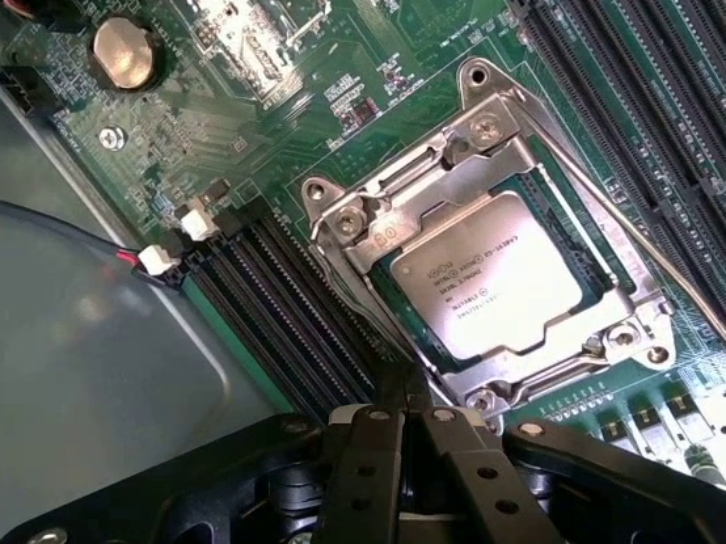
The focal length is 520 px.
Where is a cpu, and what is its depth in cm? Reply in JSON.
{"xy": [498, 279], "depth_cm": 14.5}
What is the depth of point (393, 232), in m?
0.15
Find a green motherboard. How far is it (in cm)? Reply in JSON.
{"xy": [267, 66], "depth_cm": 14.9}
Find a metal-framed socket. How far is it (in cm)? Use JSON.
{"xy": [480, 131], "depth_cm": 13.5}
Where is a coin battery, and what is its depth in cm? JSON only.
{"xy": [122, 51], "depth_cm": 15.2}
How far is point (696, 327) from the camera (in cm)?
14.4
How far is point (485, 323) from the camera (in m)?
0.15
